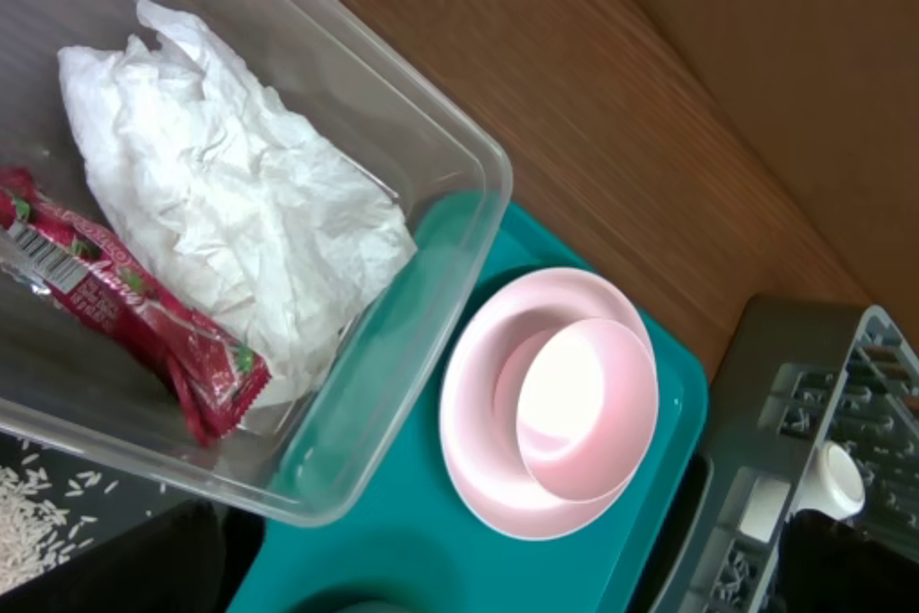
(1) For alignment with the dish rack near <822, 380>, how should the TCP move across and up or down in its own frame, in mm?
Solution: right by 249 millimetres; down by 167 millimetres
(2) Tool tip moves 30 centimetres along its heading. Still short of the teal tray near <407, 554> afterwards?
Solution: no
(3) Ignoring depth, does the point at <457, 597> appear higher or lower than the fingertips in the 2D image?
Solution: lower
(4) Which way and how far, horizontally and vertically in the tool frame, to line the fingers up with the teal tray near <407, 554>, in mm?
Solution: left by 61 millimetres; down by 220 millimetres
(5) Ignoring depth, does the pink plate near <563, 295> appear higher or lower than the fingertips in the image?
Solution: higher
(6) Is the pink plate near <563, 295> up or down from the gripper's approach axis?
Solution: down
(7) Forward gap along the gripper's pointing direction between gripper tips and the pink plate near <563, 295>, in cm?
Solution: about 30.5 centimetres
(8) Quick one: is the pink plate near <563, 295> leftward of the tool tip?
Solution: no
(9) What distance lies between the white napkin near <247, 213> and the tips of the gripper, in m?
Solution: about 0.229 metres
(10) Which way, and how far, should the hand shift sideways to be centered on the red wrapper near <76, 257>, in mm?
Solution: left by 173 millimetres
